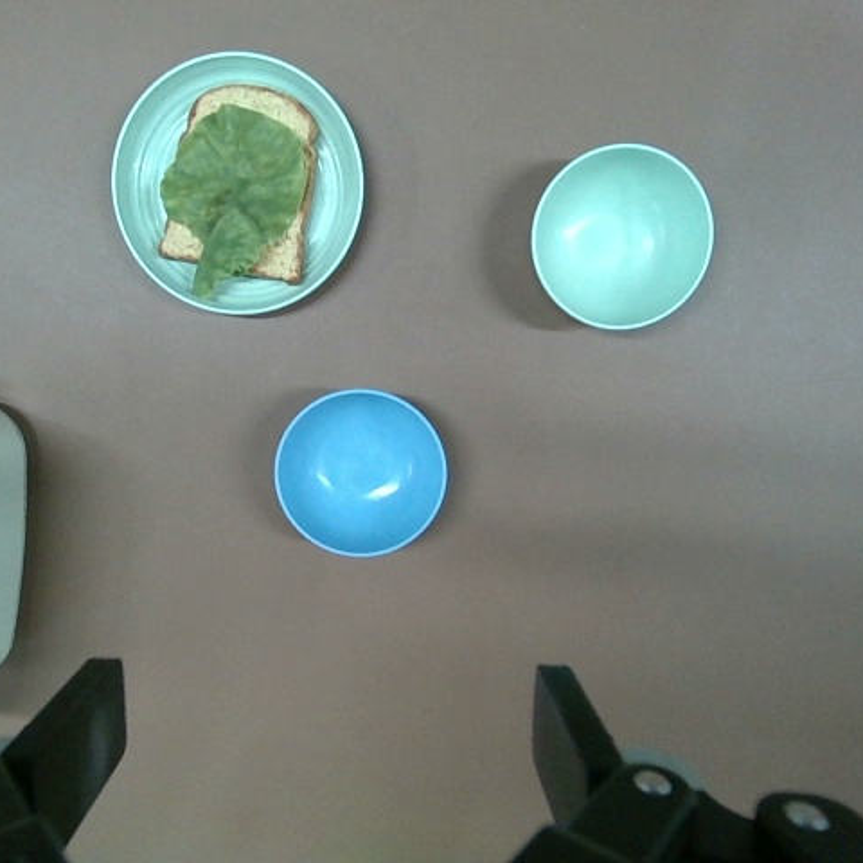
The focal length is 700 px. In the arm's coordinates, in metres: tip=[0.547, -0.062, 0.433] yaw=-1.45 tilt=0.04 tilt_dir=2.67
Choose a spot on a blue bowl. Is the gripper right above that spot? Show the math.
Blue bowl: pixel (362, 466)
Going straight down, the gripper lands at: (372, 452)
Gap right in the image ≈ -0.010 m
Gap up in the image ≈ -0.012 m
Image right, in the arm's axes = (cos(yaw), sin(yaw)) = (cos(-1.45), sin(-1.45)) = (0.121, -0.993)
Image up, in the arm's axes = (-sin(yaw), cos(yaw)) = (0.993, 0.121)
Move = gap right × image right + gap up × image up = -0.010 × (0.121, -0.993) + (-0.012) × (0.993, 0.121) = (-0.013, 0.008) m
Target = tip + move = (0.547, -0.062) + (-0.013, 0.008) = (0.534, -0.054) m
Length of the move = √((-0.013)² + 0.008²) = 0.015 m
Lined up (within 0.02 m)? 0.015 < 0.02, so yes
